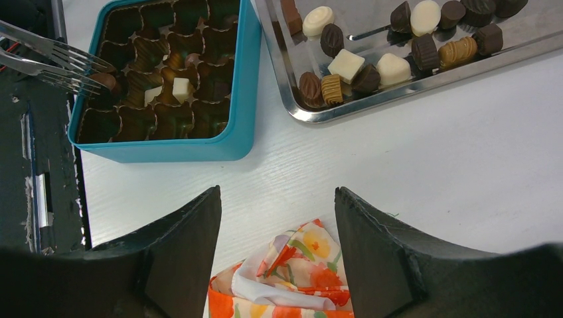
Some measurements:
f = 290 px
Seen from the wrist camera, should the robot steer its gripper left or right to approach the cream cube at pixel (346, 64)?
Right

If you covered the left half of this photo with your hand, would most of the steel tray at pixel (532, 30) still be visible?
Yes

